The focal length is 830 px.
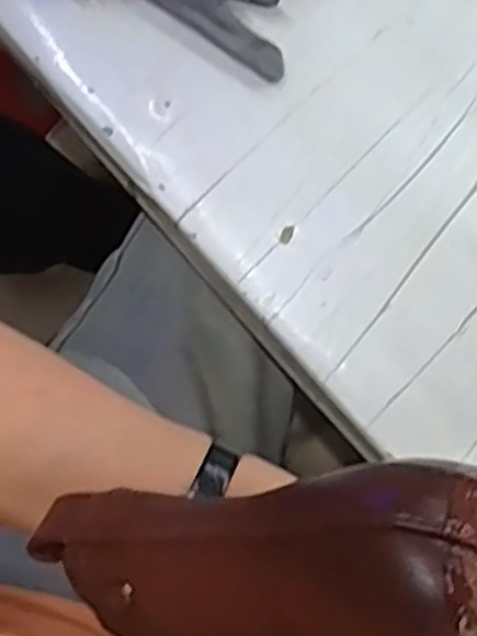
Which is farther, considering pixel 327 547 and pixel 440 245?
pixel 440 245

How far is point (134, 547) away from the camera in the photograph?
0.236 metres

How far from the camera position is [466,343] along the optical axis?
422mm

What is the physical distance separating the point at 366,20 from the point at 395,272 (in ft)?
0.469

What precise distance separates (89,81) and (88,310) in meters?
0.154

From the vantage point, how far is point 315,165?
436 millimetres

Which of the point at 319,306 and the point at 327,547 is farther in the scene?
the point at 319,306

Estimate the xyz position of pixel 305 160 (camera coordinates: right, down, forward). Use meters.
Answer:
(0.036, -0.084, 0.436)

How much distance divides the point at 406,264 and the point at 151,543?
0.243 m

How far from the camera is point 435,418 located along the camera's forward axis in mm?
415

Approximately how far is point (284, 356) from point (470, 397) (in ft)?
0.317

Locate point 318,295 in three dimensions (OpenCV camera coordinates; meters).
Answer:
(0.041, -0.012, 0.427)

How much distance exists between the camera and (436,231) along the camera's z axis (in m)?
0.432

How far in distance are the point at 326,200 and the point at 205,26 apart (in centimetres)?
11.5

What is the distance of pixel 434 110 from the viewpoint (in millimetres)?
441

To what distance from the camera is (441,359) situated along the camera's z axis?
42.1 cm

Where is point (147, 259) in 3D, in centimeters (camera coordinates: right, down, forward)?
(-5.6, -3.7, 51.8)

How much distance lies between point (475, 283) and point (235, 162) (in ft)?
0.464

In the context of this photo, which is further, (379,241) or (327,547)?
(379,241)

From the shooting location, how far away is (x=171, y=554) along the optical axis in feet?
0.753

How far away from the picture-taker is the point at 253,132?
438mm
